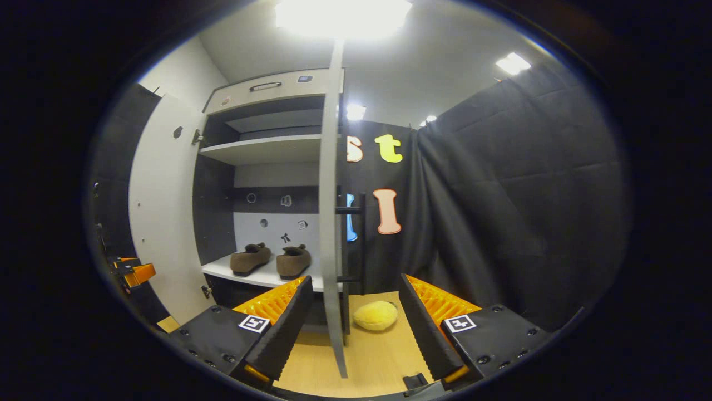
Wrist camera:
farther of point (279, 304) and point (270, 105):
Point (270, 105).
the shoes at pixel (251, 259) camera distance:
451 mm.
point (258, 123) depth value:
557 mm.
